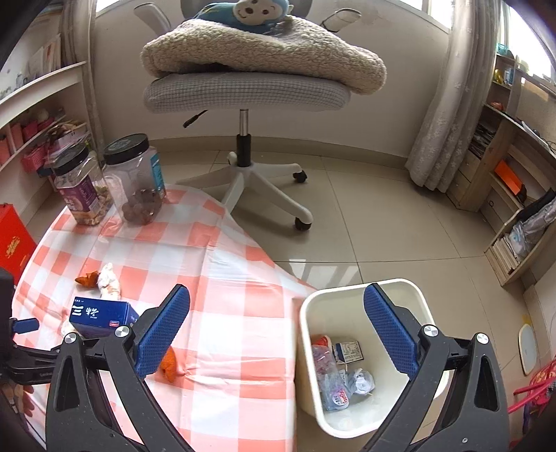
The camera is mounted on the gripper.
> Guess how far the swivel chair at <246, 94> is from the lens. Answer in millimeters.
333 millimeters
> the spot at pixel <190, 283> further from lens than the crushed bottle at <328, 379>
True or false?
false
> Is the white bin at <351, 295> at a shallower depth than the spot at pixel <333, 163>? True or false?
true
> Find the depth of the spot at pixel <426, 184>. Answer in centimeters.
103.3 centimeters
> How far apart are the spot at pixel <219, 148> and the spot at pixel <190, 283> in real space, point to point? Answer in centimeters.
105.2 centimeters
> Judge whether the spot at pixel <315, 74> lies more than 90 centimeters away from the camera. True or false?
false
